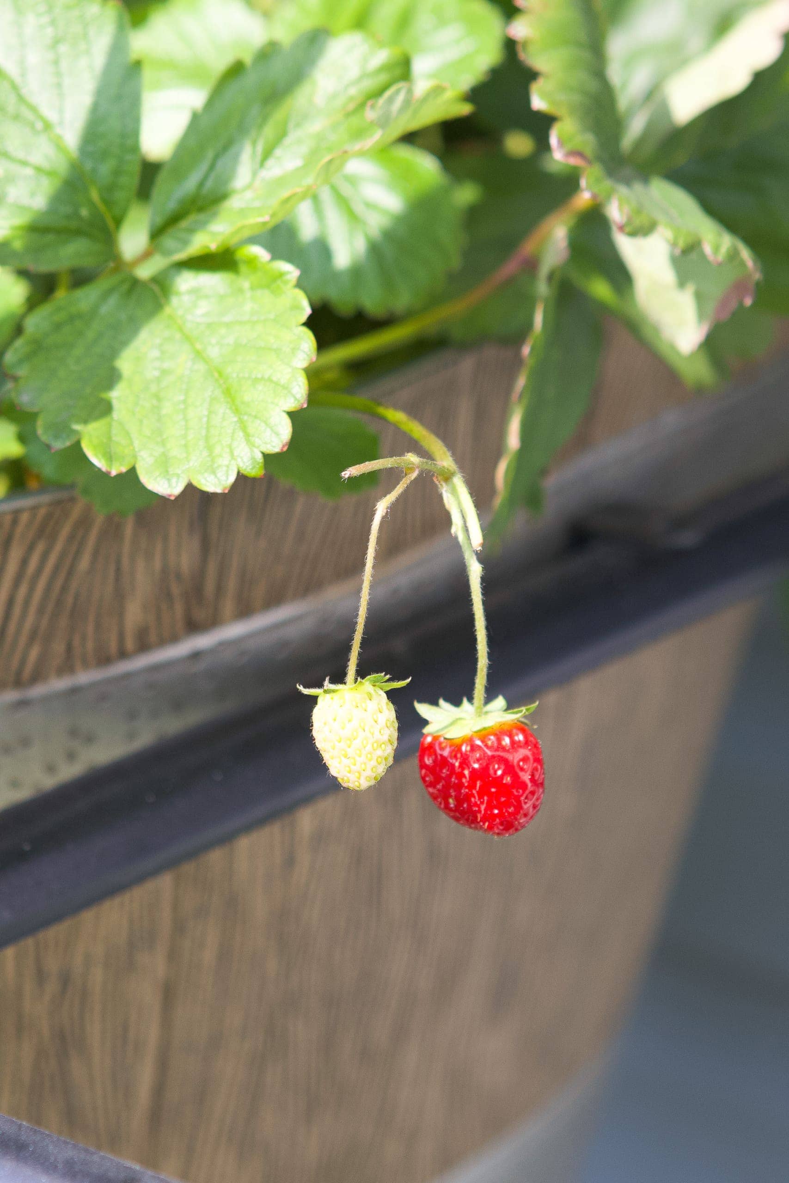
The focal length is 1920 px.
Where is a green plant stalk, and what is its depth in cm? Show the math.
Location: (455, 509)
Endpoints: (383, 405), (478, 712)
Apparent span = sqrt((478 - 383)**2 + (712 - 405)**2) = 321 px
True span ~ 5.7 cm
Distance = focal length * true span / apparent span = 1920 * 5.7 / 321 = 34.1 cm
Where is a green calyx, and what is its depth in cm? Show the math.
Location: (467, 717)
Endpoints: (424, 718), (534, 709)
Apparent span = sqrt((534 - 424)**2 + (718 - 709)**2) = 110 px
True span ~ 2.1 cm
Distance = focal length * true span / apparent span = 1920 * 2.1 / 110 = 36.7 cm
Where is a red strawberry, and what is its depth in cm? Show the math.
Location: (481, 765)
Endpoints: (422, 703), (528, 824)
Apparent span = sqrt((528 - 422)**2 + (824 - 703)**2) = 161 px
True span ~ 2.9 cm
Distance = focal length * true span / apparent span = 1920 * 2.9 / 161 = 34.6 cm
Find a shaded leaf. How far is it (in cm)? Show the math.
Location: (282, 137)
Endpoints: (151, 222), (405, 57)
Apparent span = sqrt((405 - 151)**2 + (222 - 57)**2) = 303 px
True span ~ 6.0 cm
Distance = focal length * true span / apparent span = 1920 * 6.0 / 303 = 38.0 cm
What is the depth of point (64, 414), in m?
0.365
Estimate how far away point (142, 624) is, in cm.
41.7
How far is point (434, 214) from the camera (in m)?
0.462
